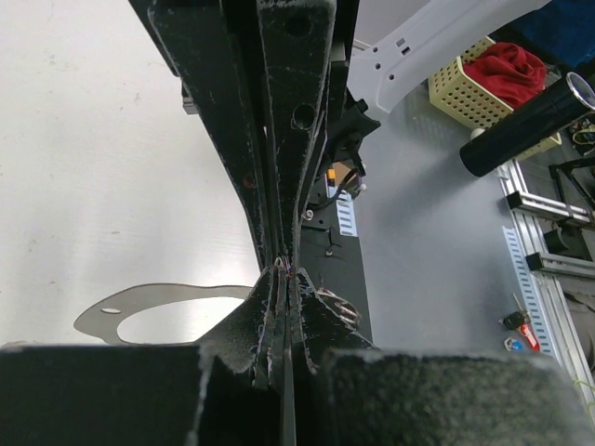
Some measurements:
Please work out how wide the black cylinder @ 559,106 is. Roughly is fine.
63 mm.
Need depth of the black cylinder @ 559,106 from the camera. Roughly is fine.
614 mm.
